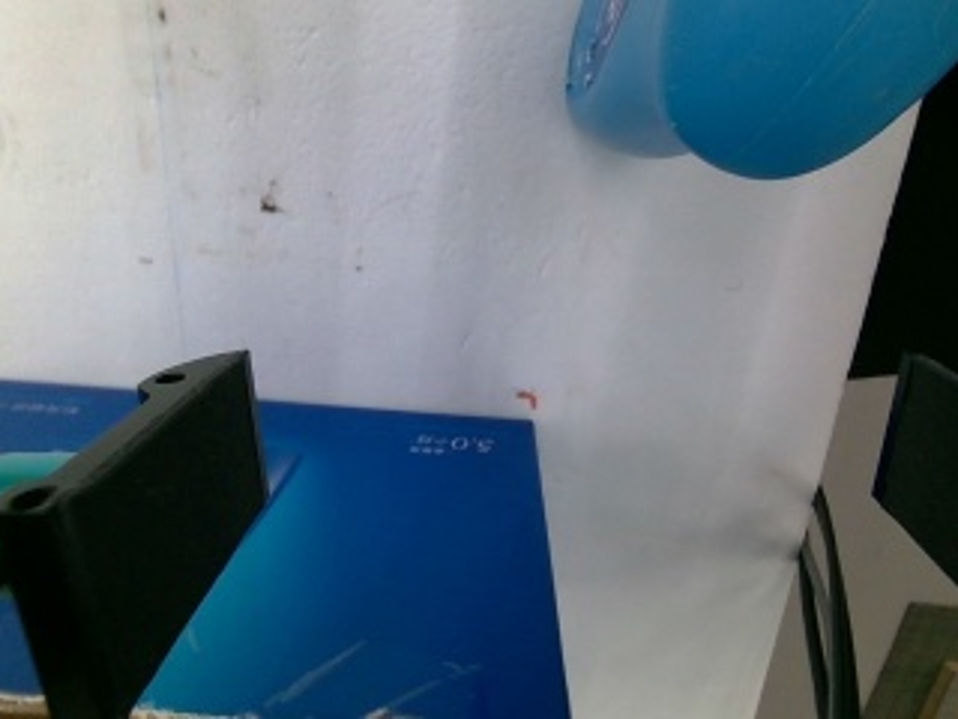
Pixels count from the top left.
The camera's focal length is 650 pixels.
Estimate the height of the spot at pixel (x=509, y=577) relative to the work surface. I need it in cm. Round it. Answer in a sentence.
Relative to the work surface, the height of the spot at pixel (x=509, y=577) is 11 cm.

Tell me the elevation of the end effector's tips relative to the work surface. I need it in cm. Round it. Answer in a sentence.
The tool tip's height over the work surface is 17 cm.

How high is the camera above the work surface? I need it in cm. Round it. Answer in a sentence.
The camera is 27 cm above the work surface.

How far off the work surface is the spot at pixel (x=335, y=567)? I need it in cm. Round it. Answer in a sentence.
Measured up from the work surface, the spot at pixel (x=335, y=567) is at 11 cm.

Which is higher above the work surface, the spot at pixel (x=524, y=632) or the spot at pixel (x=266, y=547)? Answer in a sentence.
Of the spot at pixel (x=524, y=632) and the spot at pixel (x=266, y=547), the spot at pixel (x=524, y=632) is higher.

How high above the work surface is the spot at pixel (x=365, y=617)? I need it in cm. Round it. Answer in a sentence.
Relative to the work surface, the height of the spot at pixel (x=365, y=617) is 13 cm.

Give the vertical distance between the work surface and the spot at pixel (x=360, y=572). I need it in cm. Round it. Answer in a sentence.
Relative to the work surface, the height of the spot at pixel (x=360, y=572) is 11 cm.

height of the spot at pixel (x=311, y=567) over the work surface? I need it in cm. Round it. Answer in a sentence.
Relative to the work surface, the height of the spot at pixel (x=311, y=567) is 11 cm.

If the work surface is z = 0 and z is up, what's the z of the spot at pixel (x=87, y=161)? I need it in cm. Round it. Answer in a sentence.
Measured up from the work surface, the spot at pixel (x=87, y=161) is at 0 cm.

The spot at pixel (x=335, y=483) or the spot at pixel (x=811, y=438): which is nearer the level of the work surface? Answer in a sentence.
Of the spot at pixel (x=335, y=483) and the spot at pixel (x=811, y=438), the spot at pixel (x=811, y=438) is lower.

